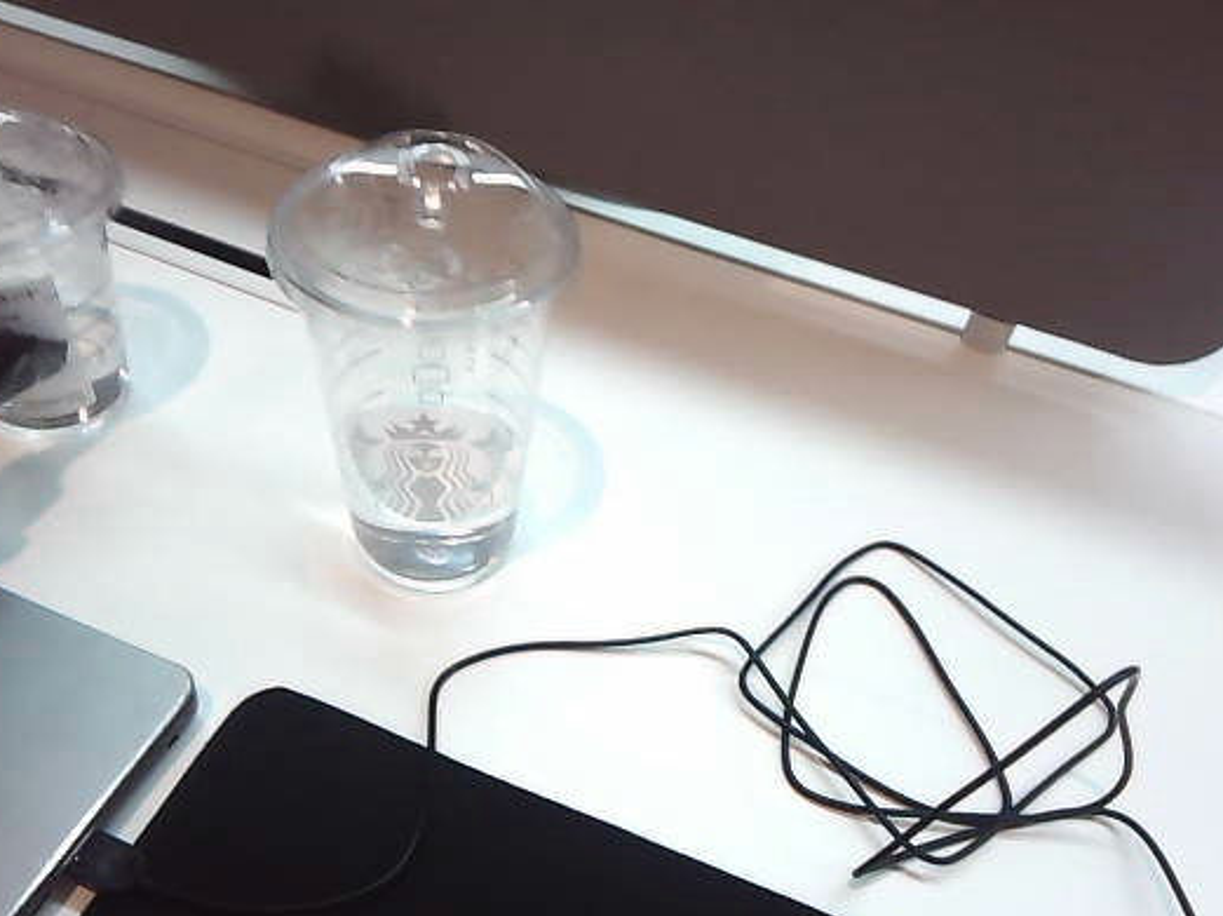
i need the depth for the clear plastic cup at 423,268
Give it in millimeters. about 319 mm
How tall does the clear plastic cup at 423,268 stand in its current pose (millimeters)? about 151 mm
